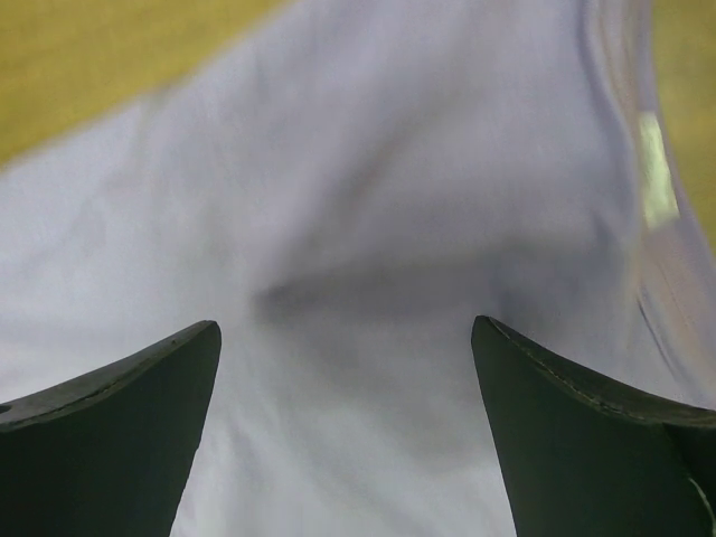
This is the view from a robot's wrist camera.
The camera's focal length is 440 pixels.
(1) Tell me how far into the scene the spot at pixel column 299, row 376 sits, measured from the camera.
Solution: 17.8 cm
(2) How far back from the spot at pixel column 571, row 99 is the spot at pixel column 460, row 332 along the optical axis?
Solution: 2.8 cm
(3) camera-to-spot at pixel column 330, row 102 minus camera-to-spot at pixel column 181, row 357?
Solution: 2.8 cm
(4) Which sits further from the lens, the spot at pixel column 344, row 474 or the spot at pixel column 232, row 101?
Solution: The spot at pixel column 344, row 474
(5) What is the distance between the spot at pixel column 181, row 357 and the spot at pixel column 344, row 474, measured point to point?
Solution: 10.3 cm
